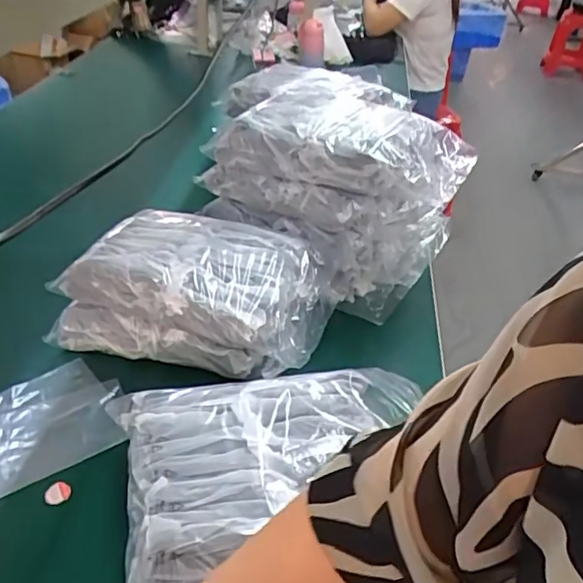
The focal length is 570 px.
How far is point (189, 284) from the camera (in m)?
0.684
